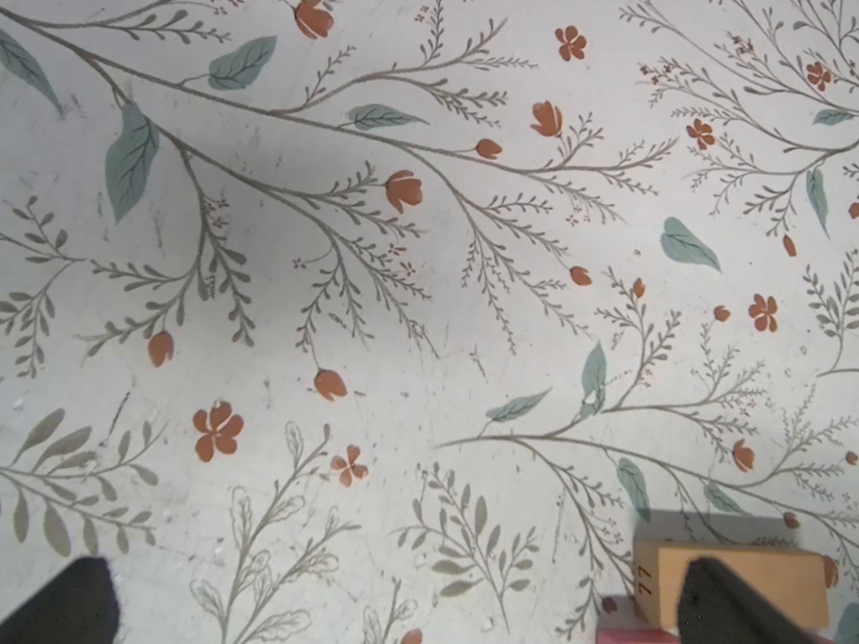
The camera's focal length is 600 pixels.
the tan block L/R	right
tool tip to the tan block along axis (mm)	85
